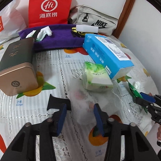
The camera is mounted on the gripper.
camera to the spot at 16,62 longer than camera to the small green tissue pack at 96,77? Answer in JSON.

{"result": false}

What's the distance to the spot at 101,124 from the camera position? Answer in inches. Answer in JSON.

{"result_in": 2.7}

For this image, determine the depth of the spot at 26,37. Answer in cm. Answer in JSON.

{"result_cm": 21.1}

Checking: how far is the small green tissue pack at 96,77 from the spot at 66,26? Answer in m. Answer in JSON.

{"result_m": 0.350}

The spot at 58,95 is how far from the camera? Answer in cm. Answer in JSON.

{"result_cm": 13.6}

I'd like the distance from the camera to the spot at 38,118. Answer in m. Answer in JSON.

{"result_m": 0.102}

